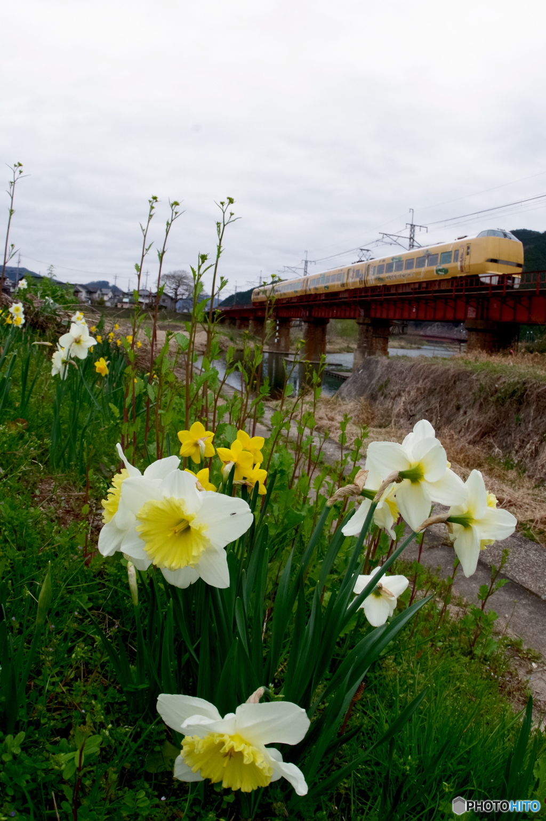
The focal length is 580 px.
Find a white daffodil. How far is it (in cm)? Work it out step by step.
Pixel: (235, 741)
Edge pixels: (161, 717), (302, 772)
Apparent size = sqrt((302 - 161)^2 + (772 - 717)^2) = 151 px
Physical size ≈ 9.4 cm
Distance from the camera = focal length * physical size / apparent size = 580 * 9.4 / 151 = 36.1 cm
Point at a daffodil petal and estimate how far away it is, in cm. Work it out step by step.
Pixel: (272, 722)
Edge pixels: (237, 721), (308, 724)
Apparent size = sqrt((308 - 237)^2 + (724 - 721)^2) = 71 px
Physical size ≈ 4.5 cm
Distance from the camera = focal length * physical size / apparent size = 580 * 4.5 / 71 = 36.8 cm
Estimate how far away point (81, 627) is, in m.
0.467
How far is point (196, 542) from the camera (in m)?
0.368
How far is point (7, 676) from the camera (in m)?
0.393
